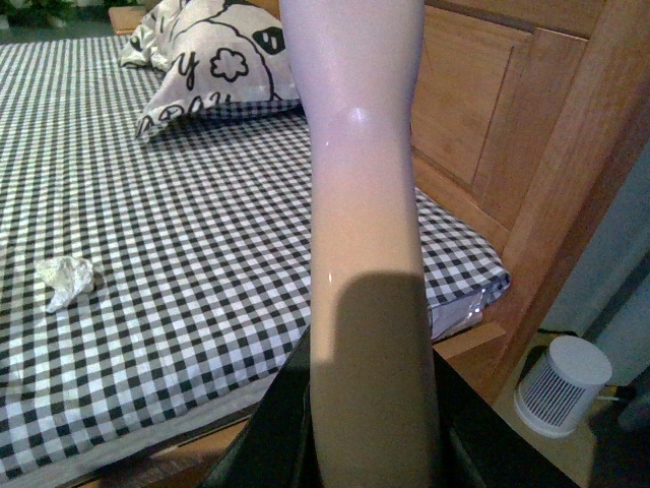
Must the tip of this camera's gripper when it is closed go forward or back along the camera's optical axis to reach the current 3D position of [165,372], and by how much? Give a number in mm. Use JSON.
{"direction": "forward", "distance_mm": 277}

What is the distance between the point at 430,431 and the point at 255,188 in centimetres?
59.0

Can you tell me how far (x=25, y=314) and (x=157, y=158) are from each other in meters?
0.361

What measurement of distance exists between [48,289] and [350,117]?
49.2 cm

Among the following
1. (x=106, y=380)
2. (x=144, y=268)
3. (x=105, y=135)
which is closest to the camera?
(x=106, y=380)

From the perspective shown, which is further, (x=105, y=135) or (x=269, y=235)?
(x=105, y=135)

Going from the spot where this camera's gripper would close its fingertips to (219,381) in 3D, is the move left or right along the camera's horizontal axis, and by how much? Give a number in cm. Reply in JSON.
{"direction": "left", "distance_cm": 11.0}

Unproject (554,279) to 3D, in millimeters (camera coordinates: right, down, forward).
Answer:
(278, 37, 487)

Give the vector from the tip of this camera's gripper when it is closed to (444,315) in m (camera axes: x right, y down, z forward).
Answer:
(0.138, 0.059, 0.394)

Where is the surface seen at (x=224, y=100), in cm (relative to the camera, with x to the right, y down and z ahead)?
(-18.8, -27.9, 75.7)

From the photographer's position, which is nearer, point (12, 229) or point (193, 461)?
point (193, 461)

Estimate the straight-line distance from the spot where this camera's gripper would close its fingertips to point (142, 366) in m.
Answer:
0.343

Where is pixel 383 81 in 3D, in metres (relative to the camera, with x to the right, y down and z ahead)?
(0.013, -0.037, 0.089)

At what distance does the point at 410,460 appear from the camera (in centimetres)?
6.6

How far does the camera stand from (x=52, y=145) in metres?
0.731

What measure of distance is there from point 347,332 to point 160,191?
0.610m

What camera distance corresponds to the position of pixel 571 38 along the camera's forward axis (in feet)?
1.260

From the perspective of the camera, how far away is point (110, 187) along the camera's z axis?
24.54 inches

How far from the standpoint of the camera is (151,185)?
24.88 inches

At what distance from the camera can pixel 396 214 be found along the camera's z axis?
0.080 metres

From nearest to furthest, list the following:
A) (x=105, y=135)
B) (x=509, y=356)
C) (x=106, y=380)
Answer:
(x=106, y=380)
(x=509, y=356)
(x=105, y=135)

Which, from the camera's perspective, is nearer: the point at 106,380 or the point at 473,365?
the point at 106,380

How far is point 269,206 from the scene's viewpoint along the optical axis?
1.941ft

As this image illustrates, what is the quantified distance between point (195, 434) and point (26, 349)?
18.4cm

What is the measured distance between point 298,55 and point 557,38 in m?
0.414

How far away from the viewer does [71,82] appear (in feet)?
3.285

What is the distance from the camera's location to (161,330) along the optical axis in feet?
1.355
